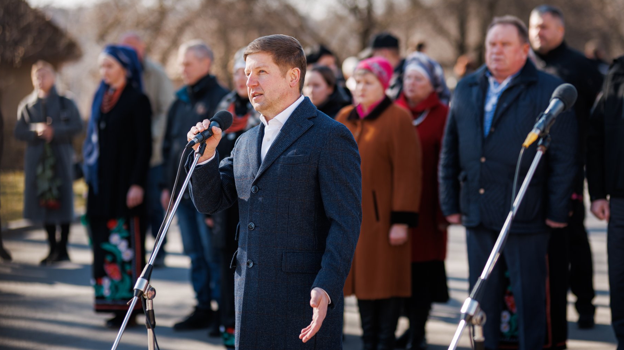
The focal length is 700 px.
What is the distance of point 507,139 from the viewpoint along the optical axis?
14.9 feet

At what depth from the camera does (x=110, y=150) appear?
6095 mm

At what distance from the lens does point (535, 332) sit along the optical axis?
4571 millimetres

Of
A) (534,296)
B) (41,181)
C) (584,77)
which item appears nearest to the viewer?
(534,296)

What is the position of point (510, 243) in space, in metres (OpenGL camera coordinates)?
(1.30, -0.45, -4.61)

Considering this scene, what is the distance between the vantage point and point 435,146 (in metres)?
5.64

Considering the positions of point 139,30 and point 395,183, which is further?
point 139,30

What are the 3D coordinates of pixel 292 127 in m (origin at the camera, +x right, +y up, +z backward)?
(-0.08, 0.20, -3.02)

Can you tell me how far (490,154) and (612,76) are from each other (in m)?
0.97

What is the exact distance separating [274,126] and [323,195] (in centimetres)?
40

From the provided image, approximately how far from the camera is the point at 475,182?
467 cm

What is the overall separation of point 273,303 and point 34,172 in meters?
6.21

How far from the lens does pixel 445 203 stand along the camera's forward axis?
4966mm

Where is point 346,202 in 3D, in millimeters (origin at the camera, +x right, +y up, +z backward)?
(145, -114, -2934)

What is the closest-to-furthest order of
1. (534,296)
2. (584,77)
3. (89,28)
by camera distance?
(534,296) → (584,77) → (89,28)

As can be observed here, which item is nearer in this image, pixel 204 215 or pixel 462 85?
pixel 462 85

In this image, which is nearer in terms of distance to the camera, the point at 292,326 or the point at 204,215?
the point at 292,326

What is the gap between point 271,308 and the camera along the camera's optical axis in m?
2.98

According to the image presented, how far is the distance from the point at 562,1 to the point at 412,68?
2156cm

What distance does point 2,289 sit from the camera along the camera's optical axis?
465 centimetres

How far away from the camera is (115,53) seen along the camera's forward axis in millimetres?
6101

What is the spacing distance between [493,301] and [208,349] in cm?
222

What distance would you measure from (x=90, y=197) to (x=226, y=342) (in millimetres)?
2012
